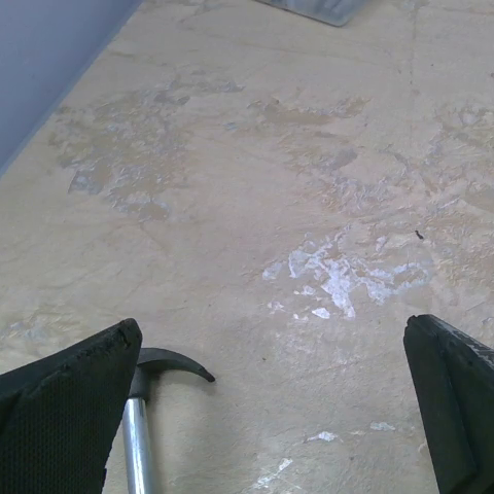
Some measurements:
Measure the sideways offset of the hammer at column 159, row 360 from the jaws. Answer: left: 54 millimeters
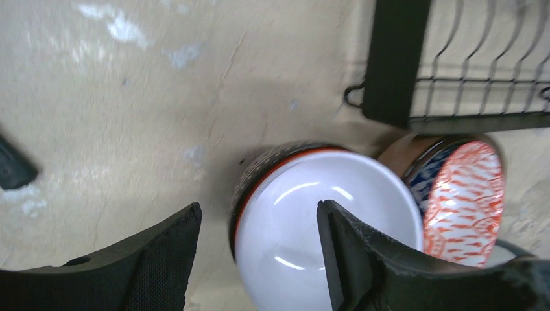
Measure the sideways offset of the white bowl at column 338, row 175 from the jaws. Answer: right: 46 millimeters
